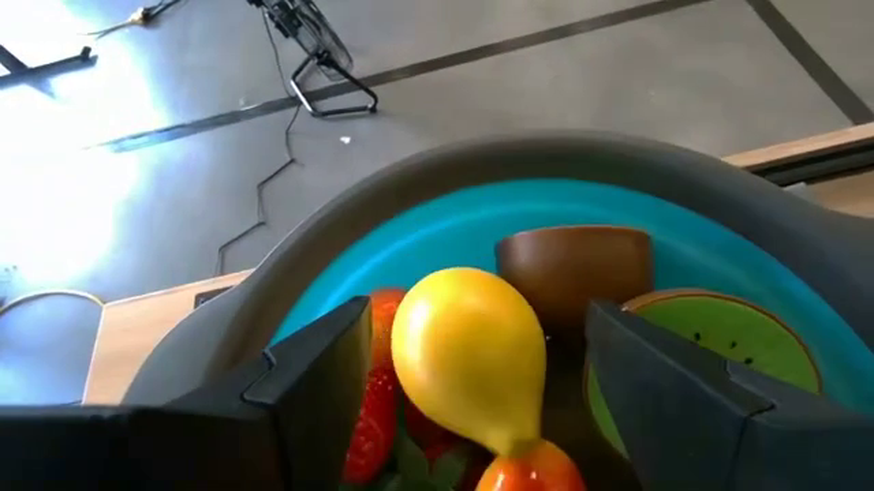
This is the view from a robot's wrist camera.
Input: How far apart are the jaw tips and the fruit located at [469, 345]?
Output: The fruit located at [469, 345] is 0.6 centimeters away.
